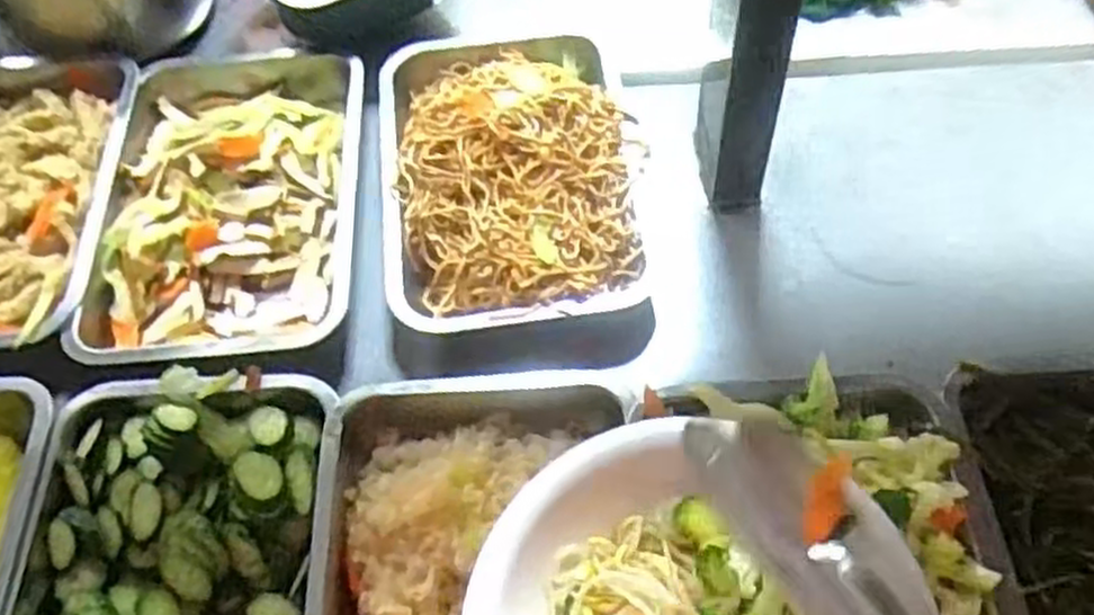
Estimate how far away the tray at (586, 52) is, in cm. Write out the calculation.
Opposite edges: (501, 36), (501, 371)
True span ≈ 26.3 cm
Span in the image = 371 − 36 = 335 px
Focal length ≈ 890 px
Distance from the camera = focal length × true span ÷ span in the image = 890 × 26.3 ÷ 335 = 69.9 cm
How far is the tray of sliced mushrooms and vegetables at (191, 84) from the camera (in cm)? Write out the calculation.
Opposite edges: (203, 57), (203, 358)
True span ≈ 24.2 cm
Span in the image = 358 − 57 = 301 px
Distance from the camera = focal length × true span ÷ span in the image = 890 × 24.2 ÷ 301 = 71.6 cm
